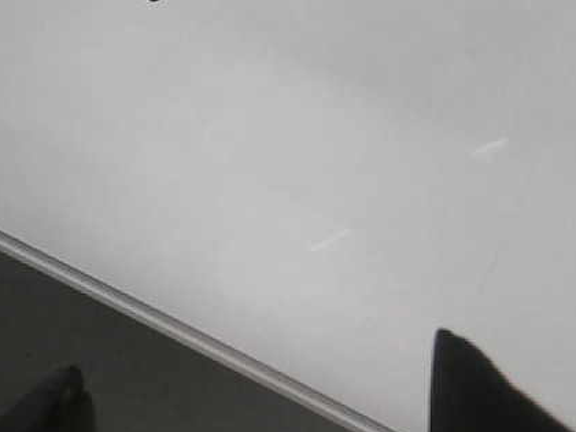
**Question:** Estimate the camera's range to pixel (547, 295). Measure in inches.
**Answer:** 15

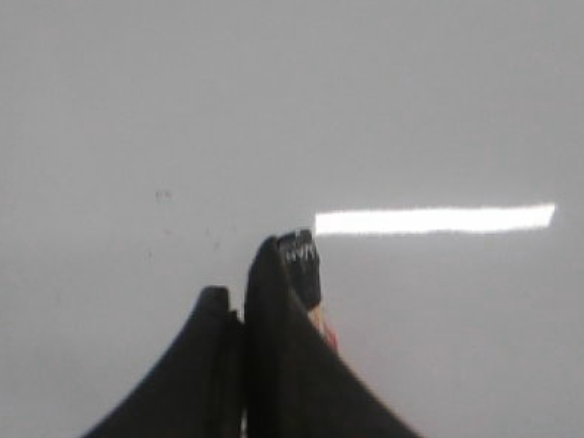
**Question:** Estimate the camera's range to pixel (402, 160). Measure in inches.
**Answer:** 16

